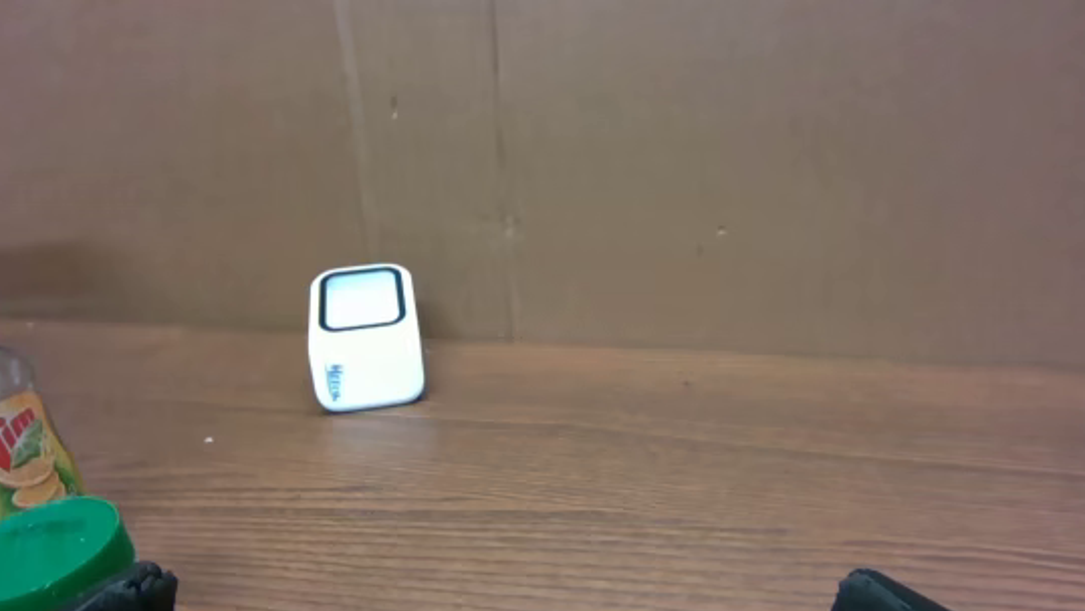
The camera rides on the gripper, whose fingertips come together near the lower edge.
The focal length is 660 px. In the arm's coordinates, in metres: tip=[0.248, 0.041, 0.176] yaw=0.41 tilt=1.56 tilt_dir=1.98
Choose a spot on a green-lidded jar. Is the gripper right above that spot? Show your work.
Green-lidded jar: at (35, 557)
Where the gripper would land: below the image
Gap right in the image: about -0.205 m
Gap up in the image: about 0.135 m
Image right, in the arm's axes = (cos(yaw), sin(yaw)) = (cos(0.41), sin(0.41)) = (0.917, 0.399)
Image up, in the arm's axes = (-sin(yaw), cos(yaw)) = (-0.399, 0.917)
Move = gap right * image right + gap up * image up = -0.205 * (0.917, 0.399) + 0.135 * (-0.399, 0.917) = (-0.242, 0.042) m
Target = tip + move = (0.248, 0.041) + (-0.242, 0.042) = (0.006, 0.083) m
Length of the move = sqrt((-0.242)^2 + 0.042^2) = 0.246 m
Lined up (within 0.02 m)? 0.246 >= 0.02, so no
